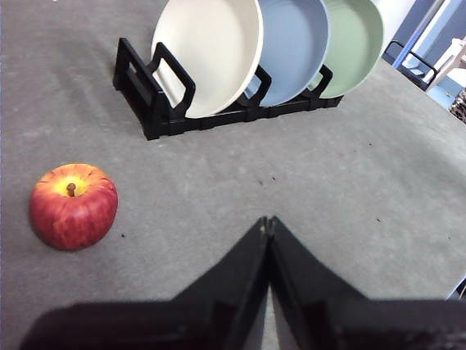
Sideways, where's the apple located at (74,204) compared to the fingertips? No need to be exact.
=> 16 centimeters left or so.
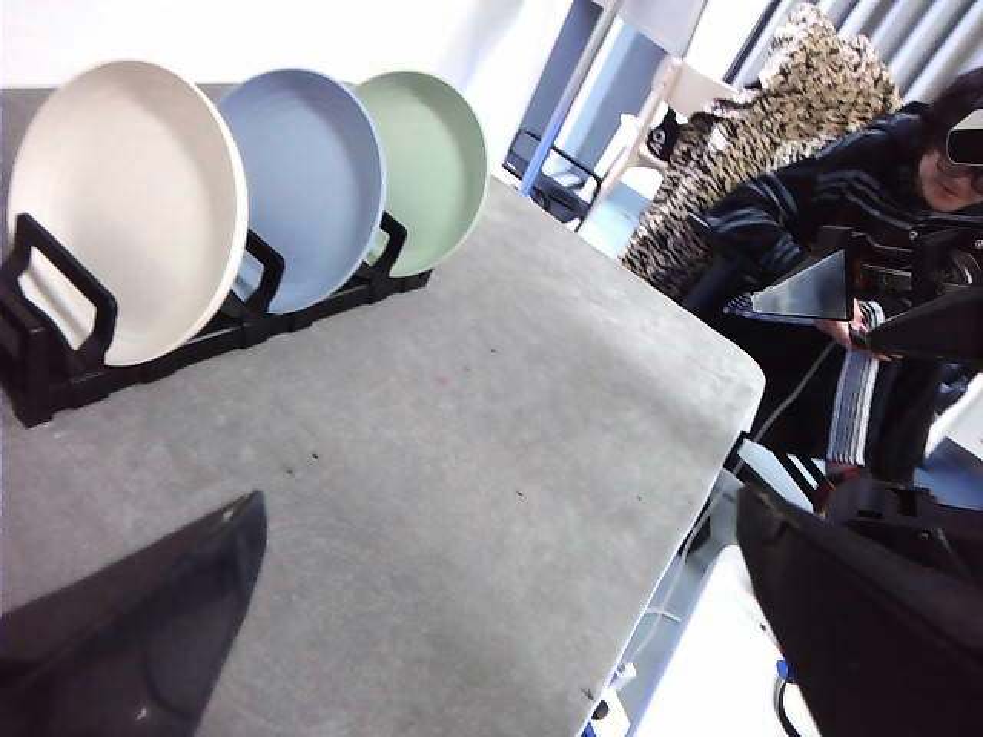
Sideways, where's the rack located at (49,376) compared to the fingertips? No need to be exact.
=> 28 centimeters left or so.
